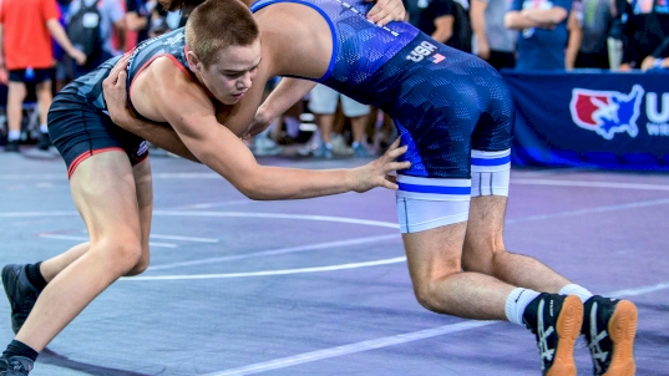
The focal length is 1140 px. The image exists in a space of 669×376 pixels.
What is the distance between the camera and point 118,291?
5399 mm

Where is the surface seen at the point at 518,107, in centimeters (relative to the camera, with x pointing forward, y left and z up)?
(1028, -165, 72)

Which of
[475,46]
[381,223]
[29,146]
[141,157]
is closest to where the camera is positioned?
[141,157]

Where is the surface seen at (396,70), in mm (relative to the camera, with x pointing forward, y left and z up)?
(3635, -198, 375)

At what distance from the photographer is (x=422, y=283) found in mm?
3643

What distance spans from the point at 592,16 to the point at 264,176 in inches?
349

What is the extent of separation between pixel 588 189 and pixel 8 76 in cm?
692

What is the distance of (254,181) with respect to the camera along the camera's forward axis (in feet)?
11.5

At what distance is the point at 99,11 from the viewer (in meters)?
12.4

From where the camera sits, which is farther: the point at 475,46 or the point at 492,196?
the point at 475,46

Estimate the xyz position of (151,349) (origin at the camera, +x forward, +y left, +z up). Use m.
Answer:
(4.31, 0.69, -0.61)

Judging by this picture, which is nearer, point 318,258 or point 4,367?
point 4,367

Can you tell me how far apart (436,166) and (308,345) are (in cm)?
104

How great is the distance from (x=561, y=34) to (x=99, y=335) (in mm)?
6709

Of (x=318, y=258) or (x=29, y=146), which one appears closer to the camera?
(x=318, y=258)

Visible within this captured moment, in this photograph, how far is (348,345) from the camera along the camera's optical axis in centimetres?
431

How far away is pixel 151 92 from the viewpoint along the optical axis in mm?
3634

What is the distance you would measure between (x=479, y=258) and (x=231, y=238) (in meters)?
3.13

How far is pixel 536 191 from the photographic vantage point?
8.74 m

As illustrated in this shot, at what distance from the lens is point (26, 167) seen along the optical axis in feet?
36.3

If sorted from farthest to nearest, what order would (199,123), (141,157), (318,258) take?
(318,258) → (141,157) → (199,123)

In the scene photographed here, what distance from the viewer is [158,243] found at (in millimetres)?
6726

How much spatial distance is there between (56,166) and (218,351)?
287 inches
